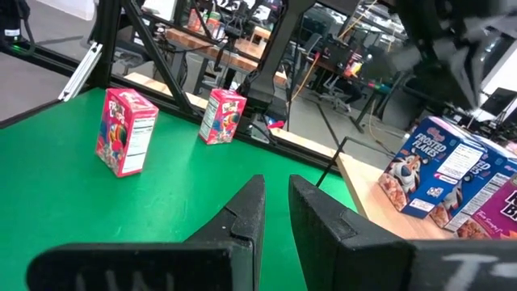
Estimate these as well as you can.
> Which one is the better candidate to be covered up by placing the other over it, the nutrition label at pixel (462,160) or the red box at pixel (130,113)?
the nutrition label
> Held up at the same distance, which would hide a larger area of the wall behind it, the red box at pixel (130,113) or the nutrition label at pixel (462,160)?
the red box
